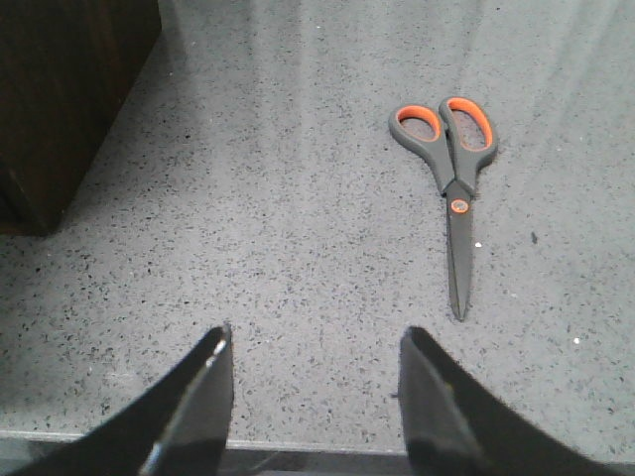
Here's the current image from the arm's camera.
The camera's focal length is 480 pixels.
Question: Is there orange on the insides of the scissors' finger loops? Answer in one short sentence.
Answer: Yes, the finger loops are orange on the inside.

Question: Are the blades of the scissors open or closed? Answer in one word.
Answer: Closed

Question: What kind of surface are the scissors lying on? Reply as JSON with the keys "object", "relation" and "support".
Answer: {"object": "scissors", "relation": "on", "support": "speckled grey surface"}

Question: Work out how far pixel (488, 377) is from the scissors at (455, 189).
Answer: Somewhere around 12.7 cm.

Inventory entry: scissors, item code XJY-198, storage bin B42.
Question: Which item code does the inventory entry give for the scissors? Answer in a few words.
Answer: Item code XJY-198

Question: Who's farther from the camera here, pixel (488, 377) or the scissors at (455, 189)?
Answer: The scissors at (455, 189) is further.

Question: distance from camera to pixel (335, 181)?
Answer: It's about 33.7 cm away.

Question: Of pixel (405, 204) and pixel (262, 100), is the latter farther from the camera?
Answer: Yes

